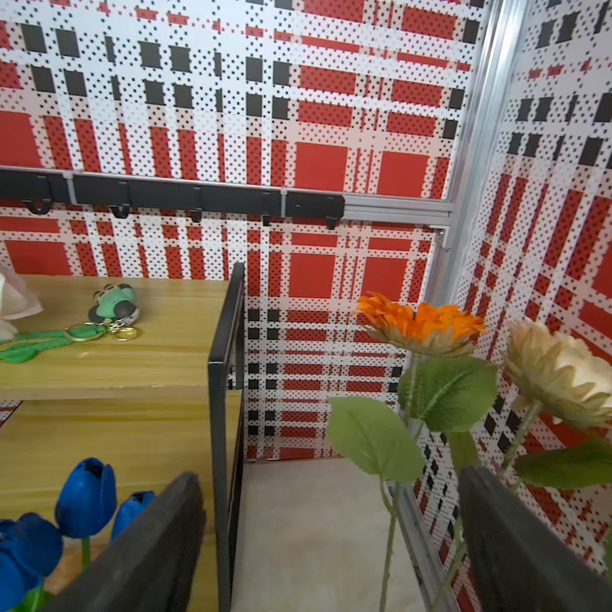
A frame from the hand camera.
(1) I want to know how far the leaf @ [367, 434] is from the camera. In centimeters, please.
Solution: Roughly 25.0cm.
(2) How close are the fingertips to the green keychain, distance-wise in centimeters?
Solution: Roughly 32.2cm.
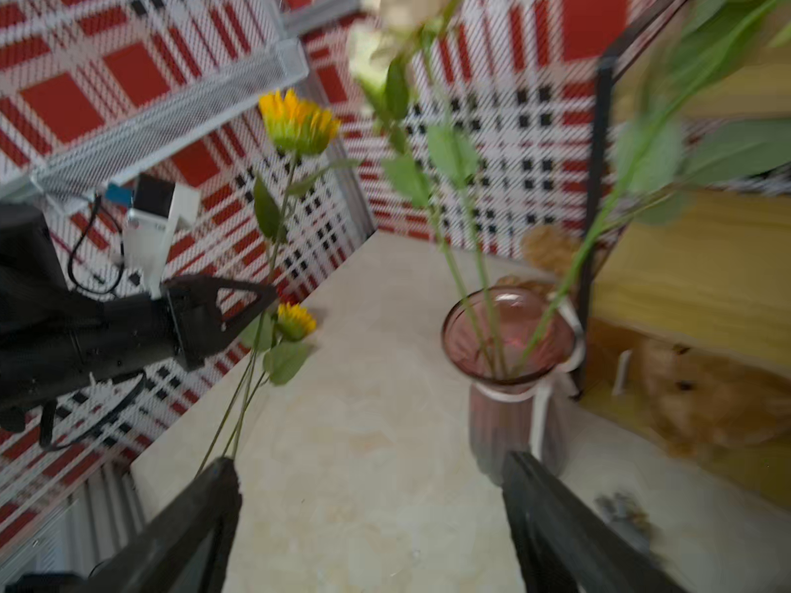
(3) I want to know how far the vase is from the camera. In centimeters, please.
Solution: Roughly 28.9cm.
